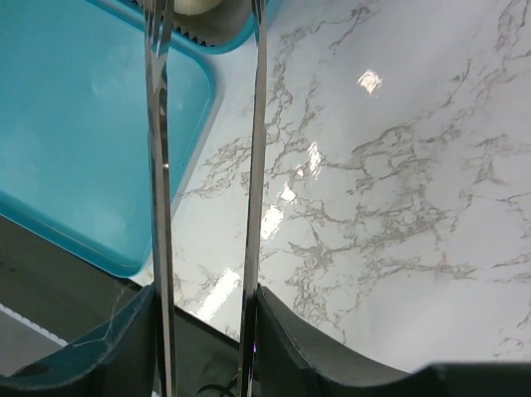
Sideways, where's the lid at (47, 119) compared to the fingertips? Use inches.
5 inches to the left
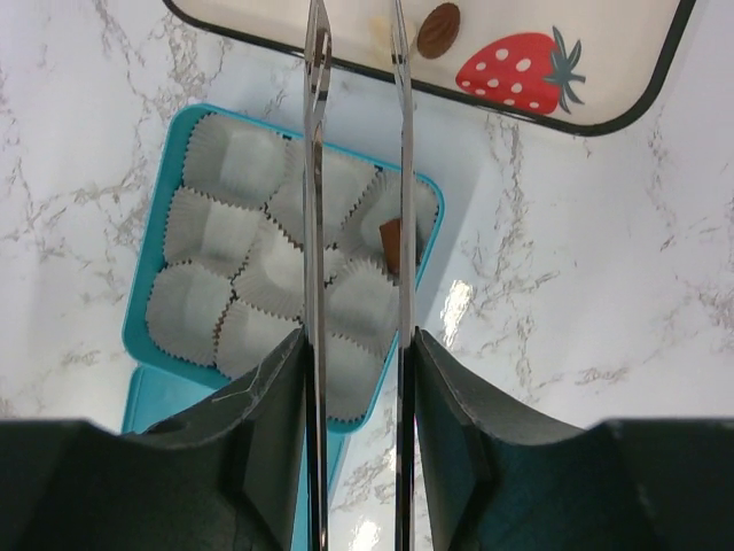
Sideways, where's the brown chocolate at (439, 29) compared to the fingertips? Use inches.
2 inches to the right
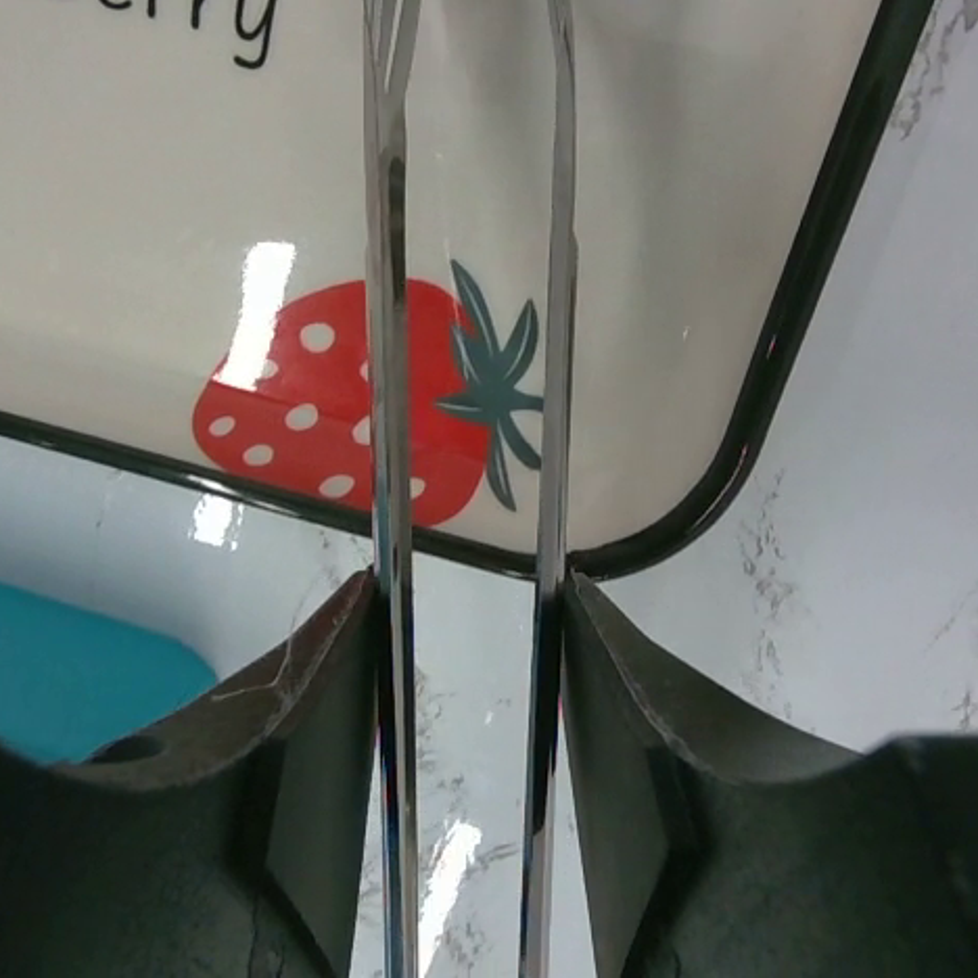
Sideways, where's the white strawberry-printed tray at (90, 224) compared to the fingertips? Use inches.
3 inches to the left
